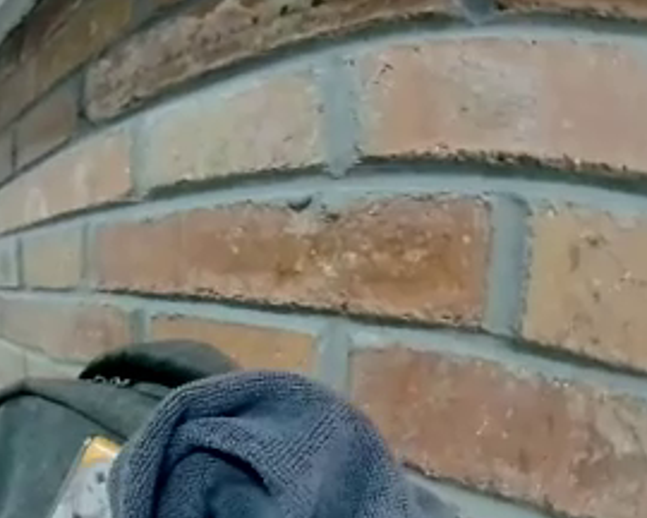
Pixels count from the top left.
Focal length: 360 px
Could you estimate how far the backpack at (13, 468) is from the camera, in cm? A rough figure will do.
12
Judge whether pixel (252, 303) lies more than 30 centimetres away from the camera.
No
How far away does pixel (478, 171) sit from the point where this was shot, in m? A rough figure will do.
0.14
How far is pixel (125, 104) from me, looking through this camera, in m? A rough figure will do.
0.21
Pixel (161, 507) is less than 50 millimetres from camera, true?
No
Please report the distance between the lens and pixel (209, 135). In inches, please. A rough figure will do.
7
